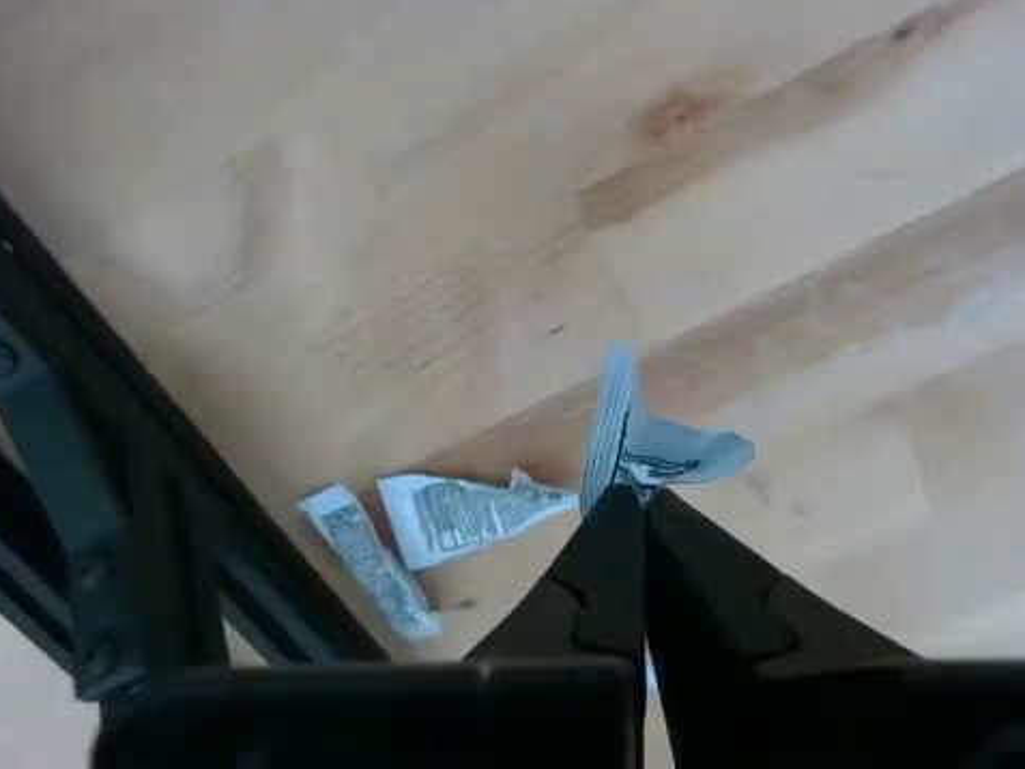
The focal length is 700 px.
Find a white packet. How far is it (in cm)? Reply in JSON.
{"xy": [456, 514], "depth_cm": 20.6}
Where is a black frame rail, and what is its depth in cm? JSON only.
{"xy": [74, 533], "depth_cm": 16.2}
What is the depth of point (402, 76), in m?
0.161
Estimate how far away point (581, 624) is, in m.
0.064
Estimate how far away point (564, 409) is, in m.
0.197
